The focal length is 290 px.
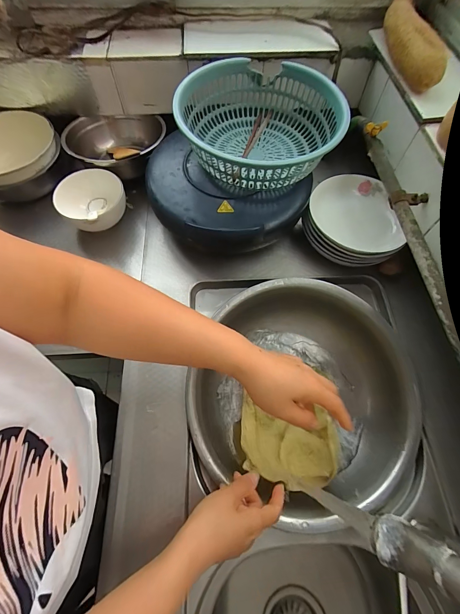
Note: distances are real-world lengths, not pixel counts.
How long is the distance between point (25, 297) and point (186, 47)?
570 millimetres

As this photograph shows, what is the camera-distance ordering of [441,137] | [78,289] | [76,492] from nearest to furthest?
[78,289], [76,492], [441,137]

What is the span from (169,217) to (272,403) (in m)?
0.367

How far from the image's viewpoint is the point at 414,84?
1.485 ft

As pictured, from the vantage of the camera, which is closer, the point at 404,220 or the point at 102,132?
the point at 404,220

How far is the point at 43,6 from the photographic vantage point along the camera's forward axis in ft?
1.660

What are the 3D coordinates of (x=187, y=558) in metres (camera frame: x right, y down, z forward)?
(-0.042, 0.242, 0.300)

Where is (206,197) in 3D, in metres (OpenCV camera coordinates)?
(-0.042, -0.195, 0.492)

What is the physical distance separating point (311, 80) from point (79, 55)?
1.468 ft

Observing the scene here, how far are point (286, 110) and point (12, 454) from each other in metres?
0.649

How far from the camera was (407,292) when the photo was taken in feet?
1.777

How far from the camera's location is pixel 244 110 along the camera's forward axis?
551 mm

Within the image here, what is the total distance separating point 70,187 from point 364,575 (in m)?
0.921

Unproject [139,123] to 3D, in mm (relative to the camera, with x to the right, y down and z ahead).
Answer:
(-212, -430, 635)

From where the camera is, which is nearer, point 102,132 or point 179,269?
point 179,269

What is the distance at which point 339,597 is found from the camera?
0.563 metres

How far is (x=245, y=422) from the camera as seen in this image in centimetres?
50.8

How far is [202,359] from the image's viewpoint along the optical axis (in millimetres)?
294

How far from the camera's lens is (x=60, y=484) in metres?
0.269

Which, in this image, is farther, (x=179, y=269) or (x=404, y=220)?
(x=179, y=269)

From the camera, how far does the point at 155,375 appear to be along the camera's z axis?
486 mm

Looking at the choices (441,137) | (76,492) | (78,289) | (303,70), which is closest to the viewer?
(78,289)

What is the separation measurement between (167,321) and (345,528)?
0.384m
